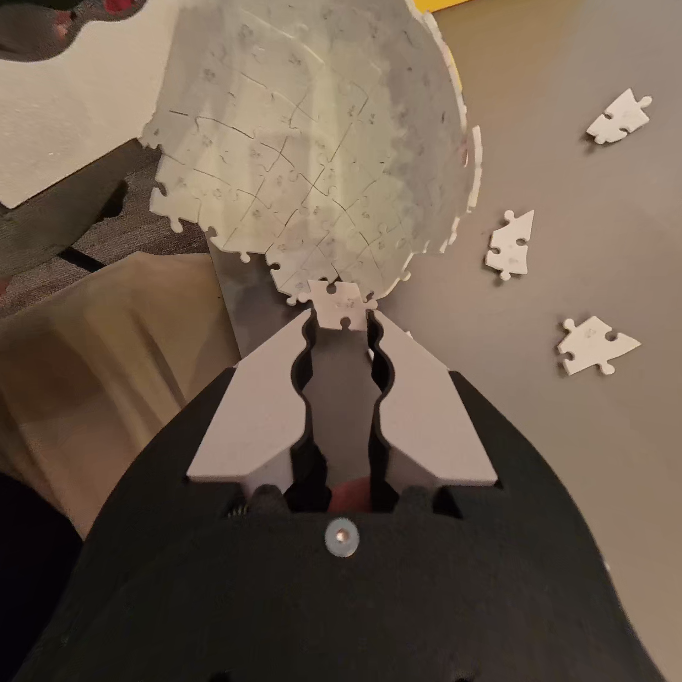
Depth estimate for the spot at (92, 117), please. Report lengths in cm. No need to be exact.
8 cm
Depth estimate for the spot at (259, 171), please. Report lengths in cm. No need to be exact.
16 cm
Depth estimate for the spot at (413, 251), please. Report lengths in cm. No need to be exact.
15 cm
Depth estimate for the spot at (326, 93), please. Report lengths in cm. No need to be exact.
14 cm
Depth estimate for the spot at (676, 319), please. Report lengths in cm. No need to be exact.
16 cm
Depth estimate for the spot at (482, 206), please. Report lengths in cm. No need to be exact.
18 cm
